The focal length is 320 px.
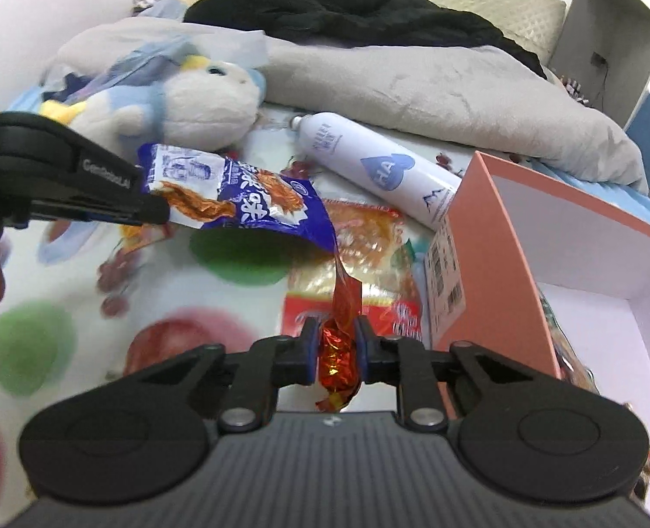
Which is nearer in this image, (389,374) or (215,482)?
(215,482)

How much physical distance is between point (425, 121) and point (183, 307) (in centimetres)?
37.7

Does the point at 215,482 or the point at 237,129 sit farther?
the point at 237,129

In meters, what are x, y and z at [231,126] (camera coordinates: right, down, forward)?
(-0.095, -0.137, 0.293)

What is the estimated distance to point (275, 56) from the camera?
0.38 meters

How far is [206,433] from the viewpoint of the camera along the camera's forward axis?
52 millimetres

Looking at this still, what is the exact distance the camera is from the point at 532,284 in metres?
0.12

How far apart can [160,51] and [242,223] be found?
226mm

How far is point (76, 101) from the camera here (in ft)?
0.79

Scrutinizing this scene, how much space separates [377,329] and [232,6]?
2.135 ft

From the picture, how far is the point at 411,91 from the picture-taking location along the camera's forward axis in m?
0.39

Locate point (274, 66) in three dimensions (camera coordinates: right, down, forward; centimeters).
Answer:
(-7.2, -26.9, 37.7)

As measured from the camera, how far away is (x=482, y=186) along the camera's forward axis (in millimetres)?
185

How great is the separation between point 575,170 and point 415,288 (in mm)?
476

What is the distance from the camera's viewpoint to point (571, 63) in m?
1.20

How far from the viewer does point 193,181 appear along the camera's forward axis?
209 millimetres

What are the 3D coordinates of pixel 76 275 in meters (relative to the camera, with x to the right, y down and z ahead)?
(-0.212, 0.013, 0.214)

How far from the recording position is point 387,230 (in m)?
0.29

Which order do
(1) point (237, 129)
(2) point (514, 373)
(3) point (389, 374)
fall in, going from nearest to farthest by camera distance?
(2) point (514, 373)
(3) point (389, 374)
(1) point (237, 129)

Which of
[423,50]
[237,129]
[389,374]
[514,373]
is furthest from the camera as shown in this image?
[423,50]

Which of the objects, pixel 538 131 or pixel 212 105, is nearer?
pixel 212 105

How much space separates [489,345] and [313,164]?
0.28 m

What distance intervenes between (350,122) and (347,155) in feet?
0.14
